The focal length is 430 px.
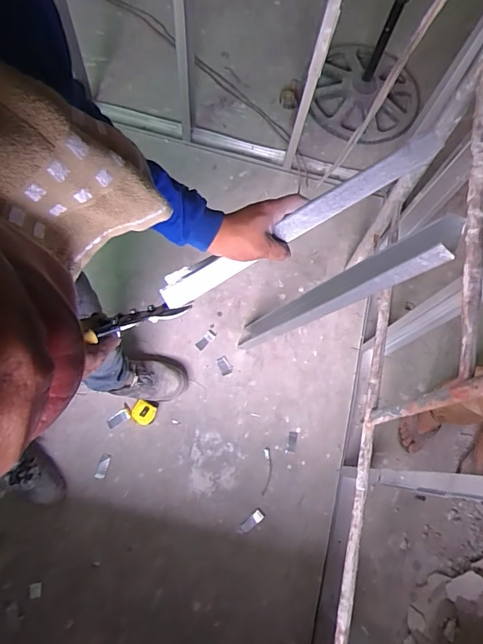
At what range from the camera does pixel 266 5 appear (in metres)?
1.831

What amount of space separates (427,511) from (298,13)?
195.8 cm

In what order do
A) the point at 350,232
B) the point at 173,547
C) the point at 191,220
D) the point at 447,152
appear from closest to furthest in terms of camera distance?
1. the point at 191,220
2. the point at 447,152
3. the point at 173,547
4. the point at 350,232

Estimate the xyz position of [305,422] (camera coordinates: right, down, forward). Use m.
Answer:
(0.202, 0.318, 1.377)

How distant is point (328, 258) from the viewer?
4.992 feet

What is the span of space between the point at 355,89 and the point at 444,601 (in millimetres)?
1750

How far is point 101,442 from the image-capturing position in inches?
54.79

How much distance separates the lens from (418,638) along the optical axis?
116.8 cm

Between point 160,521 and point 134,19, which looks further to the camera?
point 134,19

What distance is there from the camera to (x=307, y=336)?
1.458 meters

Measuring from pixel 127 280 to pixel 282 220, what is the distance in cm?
106.0

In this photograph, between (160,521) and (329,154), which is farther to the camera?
(329,154)

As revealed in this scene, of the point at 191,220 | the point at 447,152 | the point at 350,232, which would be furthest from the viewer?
the point at 350,232

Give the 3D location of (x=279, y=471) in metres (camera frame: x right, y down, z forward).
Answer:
(0.116, 0.459, 1.339)

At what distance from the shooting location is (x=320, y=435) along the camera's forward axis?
1359 mm

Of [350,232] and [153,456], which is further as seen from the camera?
[350,232]

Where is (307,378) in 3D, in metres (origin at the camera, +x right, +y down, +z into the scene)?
(0.216, 0.186, 1.422)

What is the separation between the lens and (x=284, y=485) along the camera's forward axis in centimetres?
132.9

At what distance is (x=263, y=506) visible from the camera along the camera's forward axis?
51.76 inches

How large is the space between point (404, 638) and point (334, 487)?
1.351 ft

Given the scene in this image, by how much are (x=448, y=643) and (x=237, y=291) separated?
116.0cm

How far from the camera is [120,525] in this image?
1342 mm

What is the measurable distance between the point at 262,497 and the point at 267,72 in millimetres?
1596
